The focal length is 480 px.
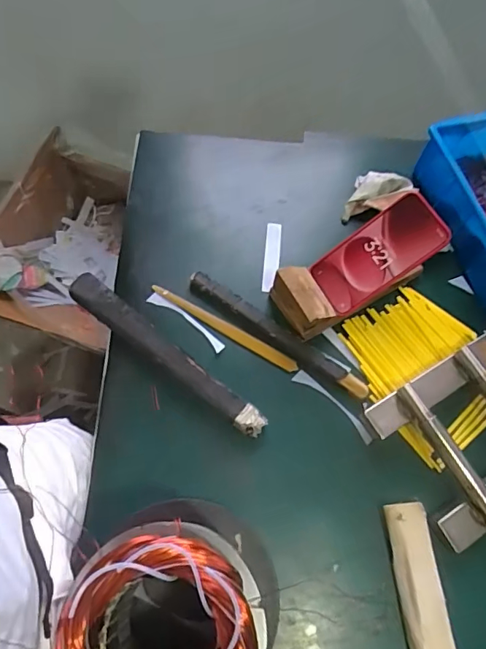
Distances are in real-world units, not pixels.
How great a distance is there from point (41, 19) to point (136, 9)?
0.167 m

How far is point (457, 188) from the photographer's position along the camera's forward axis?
0.658 meters

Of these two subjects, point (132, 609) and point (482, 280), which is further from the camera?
point (482, 280)

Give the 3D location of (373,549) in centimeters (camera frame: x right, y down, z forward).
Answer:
(14.5, 24.8, 52.7)

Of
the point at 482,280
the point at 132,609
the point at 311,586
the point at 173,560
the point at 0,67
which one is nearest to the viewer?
the point at 173,560

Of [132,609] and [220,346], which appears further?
[220,346]

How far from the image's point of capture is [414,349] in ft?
2.016

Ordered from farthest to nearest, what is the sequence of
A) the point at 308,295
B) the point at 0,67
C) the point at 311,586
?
1. the point at 0,67
2. the point at 308,295
3. the point at 311,586

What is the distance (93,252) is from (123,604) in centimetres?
89.1

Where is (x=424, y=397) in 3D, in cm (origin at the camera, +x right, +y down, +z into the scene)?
(21.6, 8.7, 57.0)

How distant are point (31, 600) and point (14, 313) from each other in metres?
0.749

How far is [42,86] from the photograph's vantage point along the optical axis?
1.037 m

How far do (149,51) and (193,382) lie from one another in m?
0.783

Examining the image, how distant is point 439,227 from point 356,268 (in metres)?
0.107

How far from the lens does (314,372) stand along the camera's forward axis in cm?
59.6

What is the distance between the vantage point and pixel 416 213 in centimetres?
58.1

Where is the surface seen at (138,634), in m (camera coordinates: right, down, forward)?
(-0.100, 0.296, 0.456)

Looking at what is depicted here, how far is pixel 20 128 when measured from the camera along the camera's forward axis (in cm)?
120.4

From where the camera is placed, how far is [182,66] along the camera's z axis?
104.3 centimetres

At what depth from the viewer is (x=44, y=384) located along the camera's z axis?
128.1 centimetres

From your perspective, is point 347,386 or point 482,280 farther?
point 482,280

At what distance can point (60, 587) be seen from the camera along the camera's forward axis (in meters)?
0.400

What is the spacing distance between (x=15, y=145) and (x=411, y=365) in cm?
118.9
